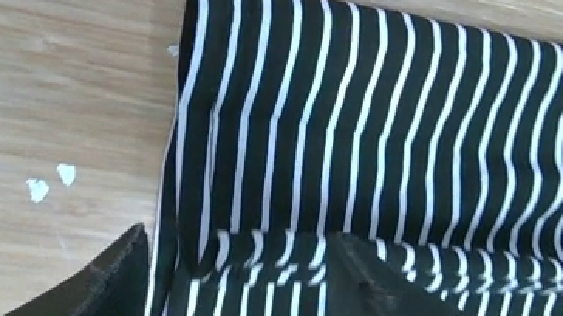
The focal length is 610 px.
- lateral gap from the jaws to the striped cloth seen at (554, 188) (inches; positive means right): 4.5
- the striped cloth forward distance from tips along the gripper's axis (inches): 2.2
